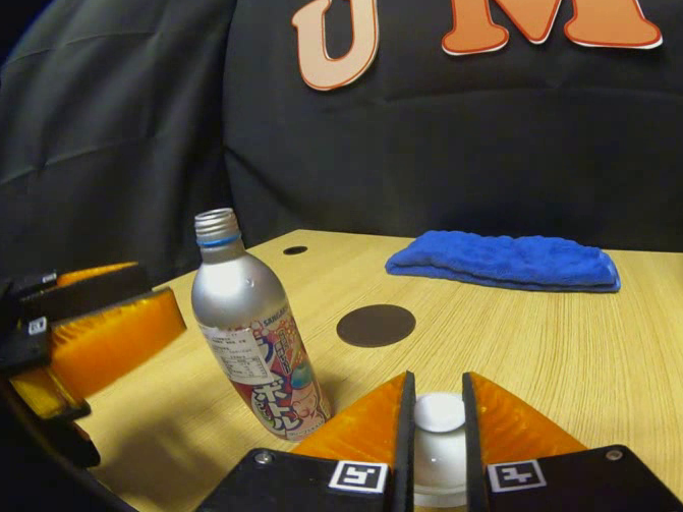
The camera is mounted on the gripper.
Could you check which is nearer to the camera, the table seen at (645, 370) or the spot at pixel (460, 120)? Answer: The table seen at (645, 370)
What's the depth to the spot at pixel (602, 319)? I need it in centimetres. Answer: 28.0cm
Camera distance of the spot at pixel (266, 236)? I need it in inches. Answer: 40.9in
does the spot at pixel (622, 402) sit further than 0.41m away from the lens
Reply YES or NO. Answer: NO
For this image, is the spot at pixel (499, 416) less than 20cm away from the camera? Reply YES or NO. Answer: YES
